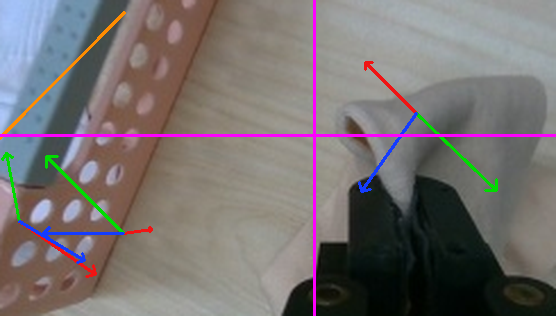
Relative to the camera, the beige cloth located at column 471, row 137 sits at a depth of 14 cm.
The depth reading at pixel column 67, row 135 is 15 cm.
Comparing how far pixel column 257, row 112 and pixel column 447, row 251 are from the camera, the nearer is pixel column 447, row 251.
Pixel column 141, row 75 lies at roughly 19 cm from the camera.
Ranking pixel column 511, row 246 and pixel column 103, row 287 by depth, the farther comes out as pixel column 103, row 287.
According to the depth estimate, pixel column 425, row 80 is 19 cm from the camera.
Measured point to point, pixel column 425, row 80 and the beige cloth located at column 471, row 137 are 6 cm apart.
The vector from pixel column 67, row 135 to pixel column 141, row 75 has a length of 5 cm.
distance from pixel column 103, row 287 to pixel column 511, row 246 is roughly 17 cm
